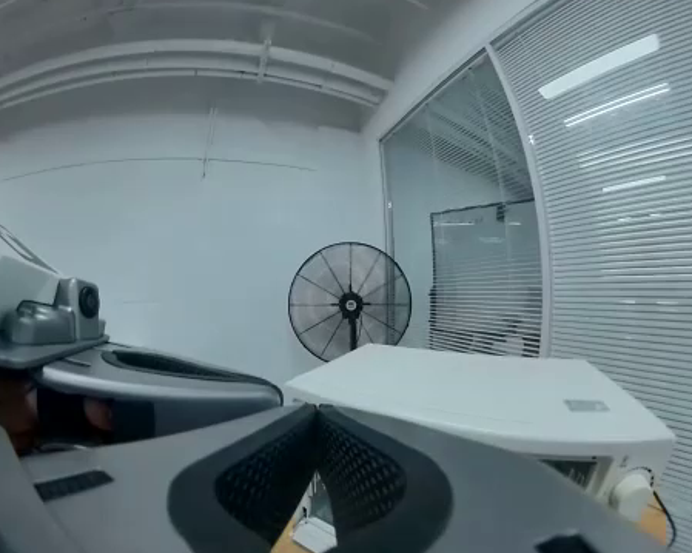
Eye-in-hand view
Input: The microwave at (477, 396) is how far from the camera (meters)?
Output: approximately 0.22 metres
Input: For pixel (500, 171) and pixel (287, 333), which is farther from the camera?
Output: pixel (287, 333)
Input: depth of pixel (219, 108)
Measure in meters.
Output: approximately 1.60 metres
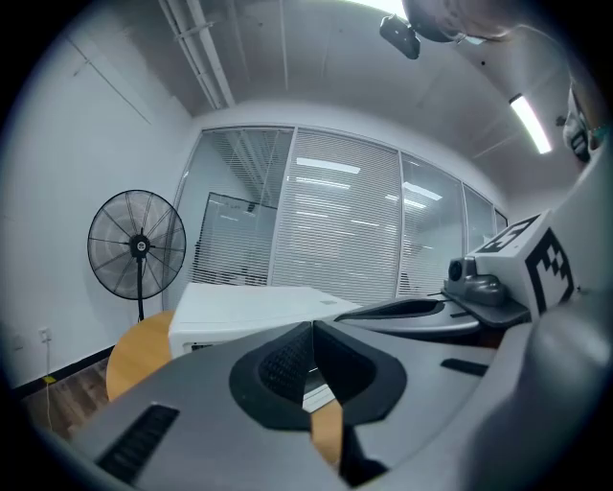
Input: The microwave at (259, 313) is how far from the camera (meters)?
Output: approximately 0.25 metres
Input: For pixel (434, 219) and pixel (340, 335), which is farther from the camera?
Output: pixel (434, 219)
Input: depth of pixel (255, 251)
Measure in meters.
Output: approximately 1.16 metres
